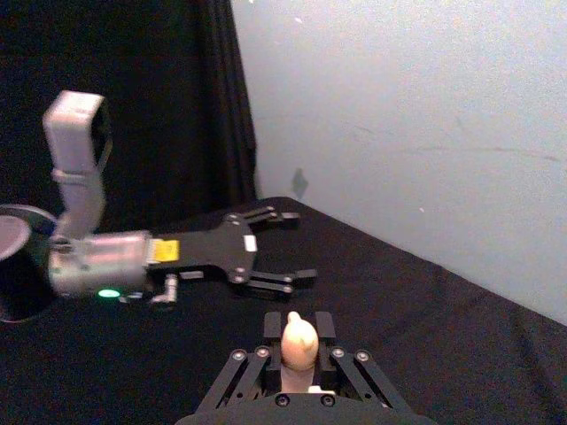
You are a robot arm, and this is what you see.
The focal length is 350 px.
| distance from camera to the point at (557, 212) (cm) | 35.6 |
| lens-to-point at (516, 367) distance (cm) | 32.5 |
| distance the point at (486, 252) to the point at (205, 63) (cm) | 76.5 |
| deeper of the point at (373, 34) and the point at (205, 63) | point at (205, 63) |
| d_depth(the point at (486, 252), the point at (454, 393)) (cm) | 13.0 |
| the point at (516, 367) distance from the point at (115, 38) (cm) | 91.8 |
